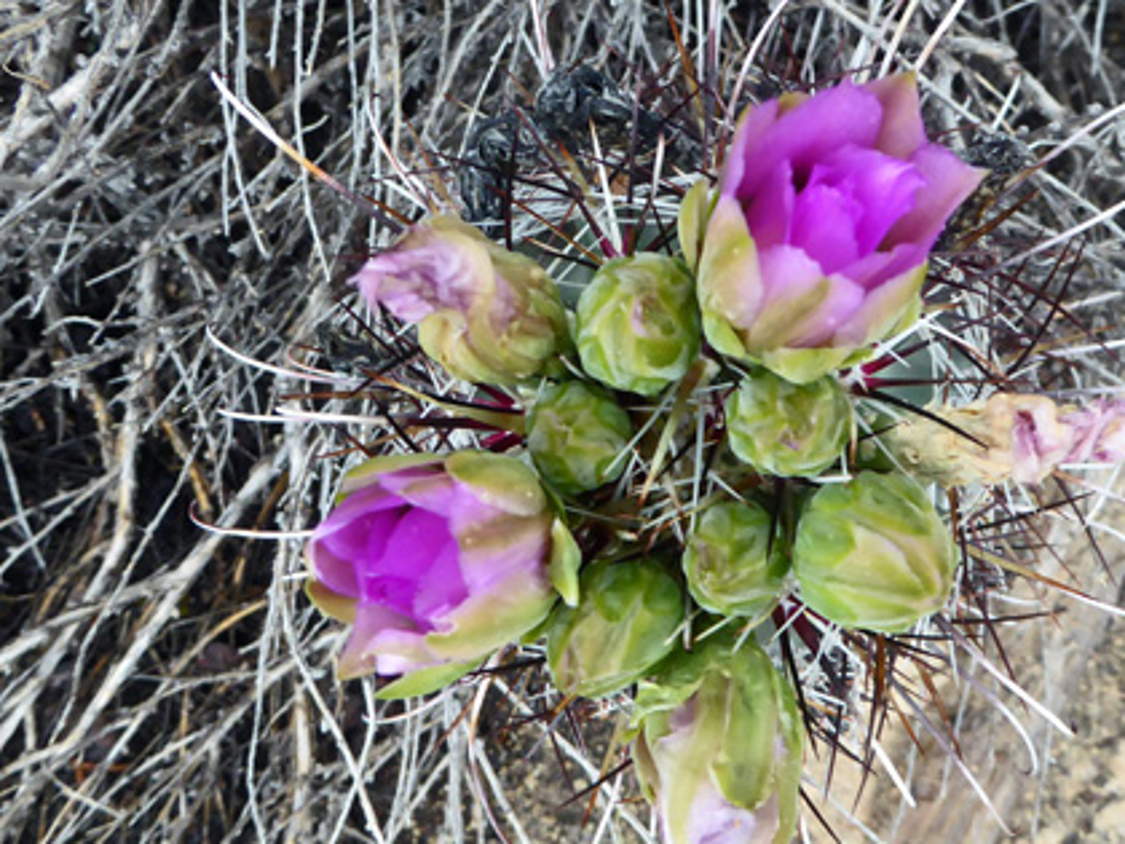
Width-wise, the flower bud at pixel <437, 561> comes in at 2.7 centimeters.
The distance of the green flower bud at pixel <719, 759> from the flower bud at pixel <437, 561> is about 3.8 centimeters.
